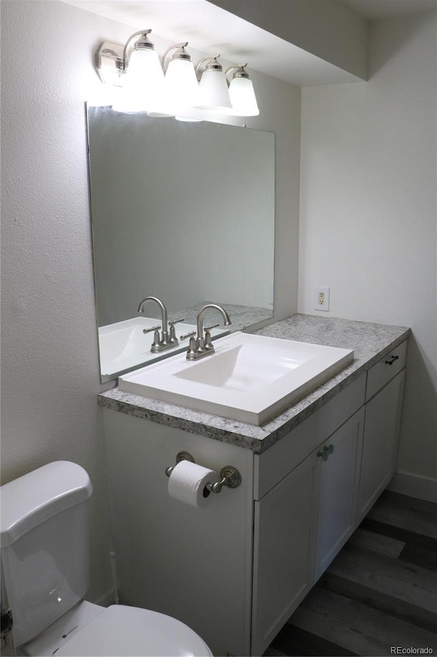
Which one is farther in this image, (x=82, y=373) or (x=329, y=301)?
(x=329, y=301)

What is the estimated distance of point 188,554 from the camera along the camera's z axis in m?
1.62

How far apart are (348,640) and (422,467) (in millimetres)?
1017

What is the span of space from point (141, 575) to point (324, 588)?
27.3 inches

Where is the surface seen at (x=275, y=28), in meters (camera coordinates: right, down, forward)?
(0.18, -0.94, 1.71)

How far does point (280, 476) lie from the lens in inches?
60.6

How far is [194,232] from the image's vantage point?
2.07 m

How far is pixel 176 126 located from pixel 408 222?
1110mm

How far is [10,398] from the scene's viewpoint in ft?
4.69

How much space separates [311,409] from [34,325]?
2.71 ft

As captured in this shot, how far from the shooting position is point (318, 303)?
2670 millimetres

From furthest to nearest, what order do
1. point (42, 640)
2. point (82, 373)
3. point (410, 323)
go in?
point (410, 323) > point (82, 373) > point (42, 640)

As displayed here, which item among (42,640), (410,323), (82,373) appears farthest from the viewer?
(410,323)

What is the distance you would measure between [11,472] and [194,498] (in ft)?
1.63

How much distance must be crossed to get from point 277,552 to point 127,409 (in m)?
0.61

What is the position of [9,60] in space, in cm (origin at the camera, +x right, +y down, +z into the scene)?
(-50, -64, 130)

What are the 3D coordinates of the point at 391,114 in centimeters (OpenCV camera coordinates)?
(74, -91, 232)

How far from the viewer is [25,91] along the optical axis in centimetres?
135

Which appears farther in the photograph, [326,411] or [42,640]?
[326,411]

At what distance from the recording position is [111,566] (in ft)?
5.98

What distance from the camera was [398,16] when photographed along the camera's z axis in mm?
2234

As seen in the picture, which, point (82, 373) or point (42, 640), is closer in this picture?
point (42, 640)

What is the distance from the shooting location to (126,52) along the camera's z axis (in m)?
1.58
